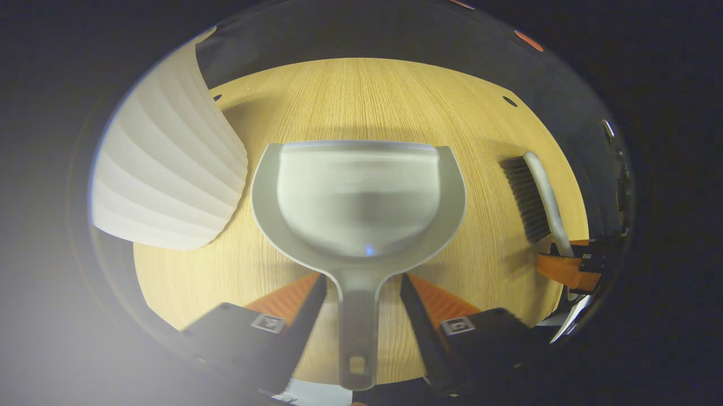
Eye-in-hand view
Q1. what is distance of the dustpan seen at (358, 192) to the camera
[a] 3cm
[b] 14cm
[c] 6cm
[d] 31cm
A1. [b]

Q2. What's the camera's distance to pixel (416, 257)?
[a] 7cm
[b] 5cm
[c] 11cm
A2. [c]

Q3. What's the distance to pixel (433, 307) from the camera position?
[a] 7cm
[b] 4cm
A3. [a]

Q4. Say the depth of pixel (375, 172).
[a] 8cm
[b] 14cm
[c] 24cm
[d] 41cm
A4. [b]

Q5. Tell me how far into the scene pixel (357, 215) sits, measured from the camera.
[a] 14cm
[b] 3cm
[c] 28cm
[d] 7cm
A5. [a]

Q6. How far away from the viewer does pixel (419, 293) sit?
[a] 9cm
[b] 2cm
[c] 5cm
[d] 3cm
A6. [a]

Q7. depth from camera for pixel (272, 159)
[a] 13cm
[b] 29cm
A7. [a]

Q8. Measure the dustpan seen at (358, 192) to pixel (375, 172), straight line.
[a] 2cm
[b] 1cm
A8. [a]

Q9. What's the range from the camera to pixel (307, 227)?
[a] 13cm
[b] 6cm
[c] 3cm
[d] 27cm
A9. [a]

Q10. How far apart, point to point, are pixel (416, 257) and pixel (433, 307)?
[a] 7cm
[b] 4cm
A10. [b]

